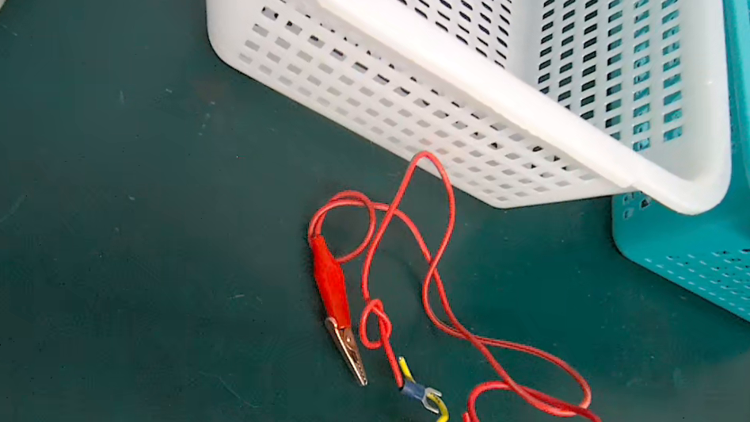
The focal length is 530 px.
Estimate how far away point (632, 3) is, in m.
0.31
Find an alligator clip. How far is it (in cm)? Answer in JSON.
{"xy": [325, 271], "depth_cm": 25.1}
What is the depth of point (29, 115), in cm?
22.0
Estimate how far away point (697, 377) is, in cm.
35.8
